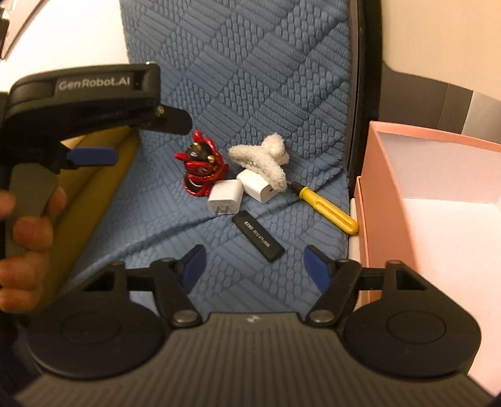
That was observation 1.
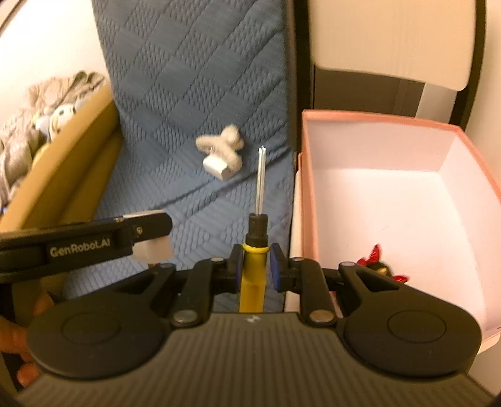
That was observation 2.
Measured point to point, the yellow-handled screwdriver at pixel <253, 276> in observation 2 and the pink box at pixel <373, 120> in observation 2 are three hundred twenty-two millimetres apart.
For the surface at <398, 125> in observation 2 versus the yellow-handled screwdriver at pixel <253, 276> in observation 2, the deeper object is the surface at <398, 125> in observation 2.
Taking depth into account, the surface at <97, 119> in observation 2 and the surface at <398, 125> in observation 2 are five hundred fifty-one millimetres apart.
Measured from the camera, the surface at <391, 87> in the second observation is six hundred ninety-nine millimetres away.
